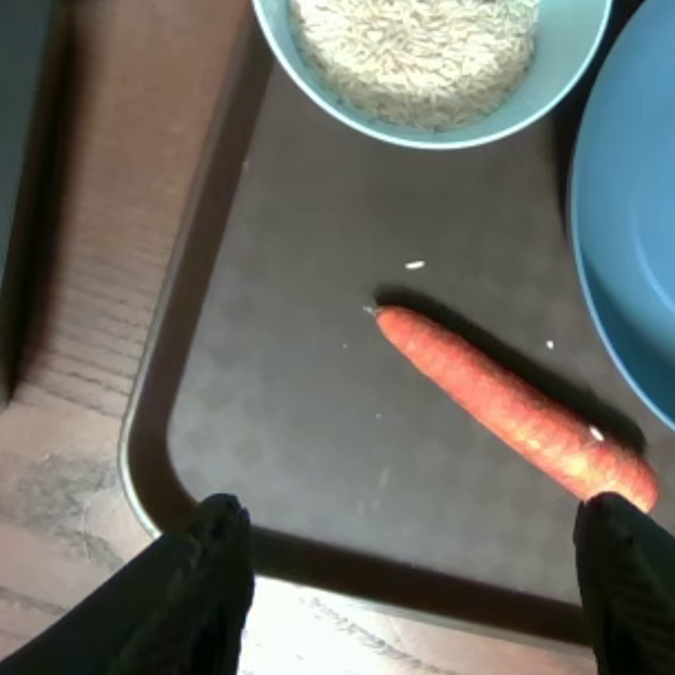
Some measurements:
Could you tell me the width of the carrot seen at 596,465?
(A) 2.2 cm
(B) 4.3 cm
A
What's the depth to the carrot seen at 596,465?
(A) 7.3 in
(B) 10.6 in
B
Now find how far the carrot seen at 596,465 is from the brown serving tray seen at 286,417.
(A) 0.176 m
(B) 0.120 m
B
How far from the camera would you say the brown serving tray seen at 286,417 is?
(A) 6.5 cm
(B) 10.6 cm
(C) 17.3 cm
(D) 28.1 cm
D
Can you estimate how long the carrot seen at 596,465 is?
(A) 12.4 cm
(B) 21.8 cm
A
